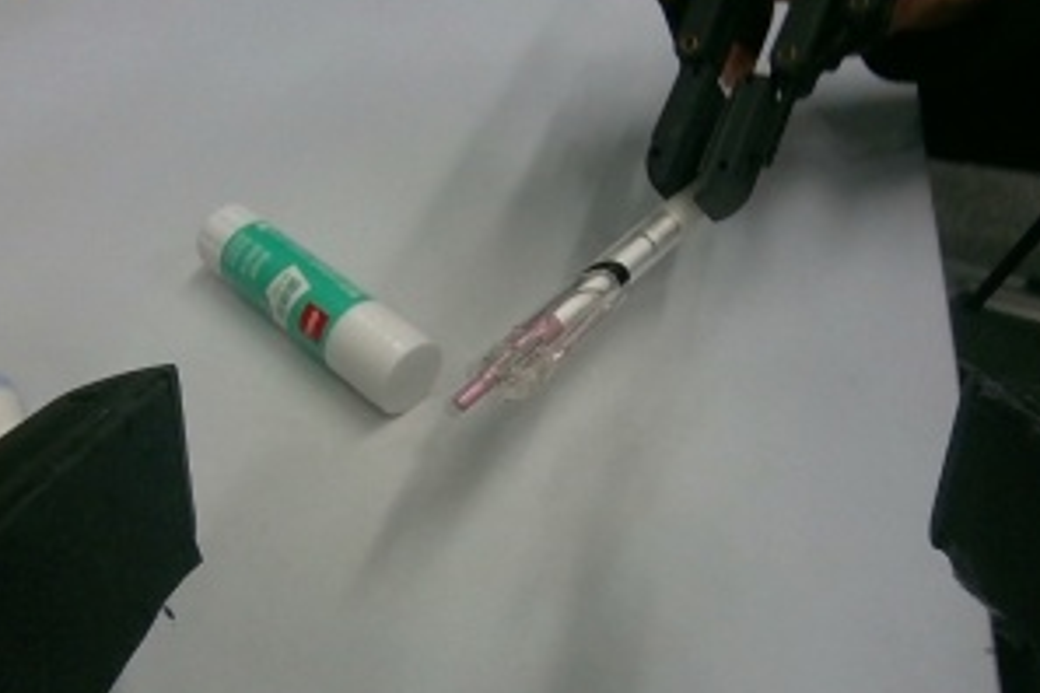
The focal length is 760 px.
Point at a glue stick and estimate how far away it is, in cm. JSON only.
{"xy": [348, 330], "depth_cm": 22.6}
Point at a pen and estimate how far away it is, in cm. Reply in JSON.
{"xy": [520, 365], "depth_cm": 18.5}
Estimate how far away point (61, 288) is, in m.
0.267
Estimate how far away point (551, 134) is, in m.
0.347
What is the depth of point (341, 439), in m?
0.228
